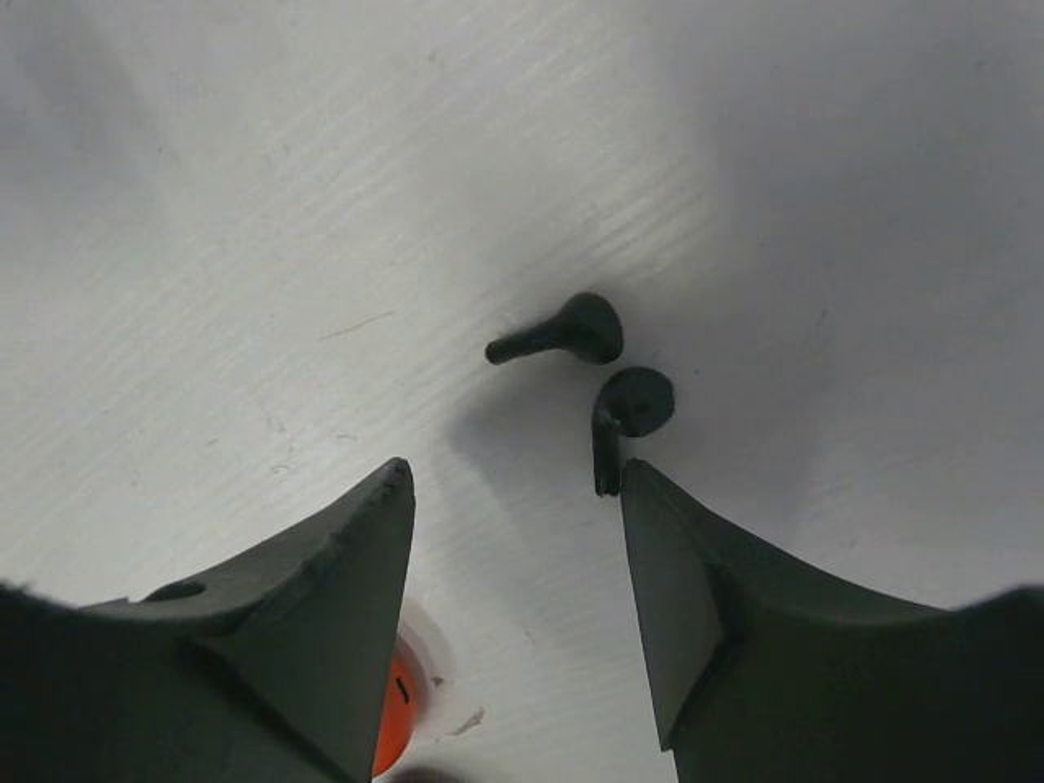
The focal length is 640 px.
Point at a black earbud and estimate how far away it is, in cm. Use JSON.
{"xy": [637, 398], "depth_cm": 14.2}
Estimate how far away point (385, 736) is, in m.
0.177
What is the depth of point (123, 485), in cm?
20.6
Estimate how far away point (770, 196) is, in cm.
12.7
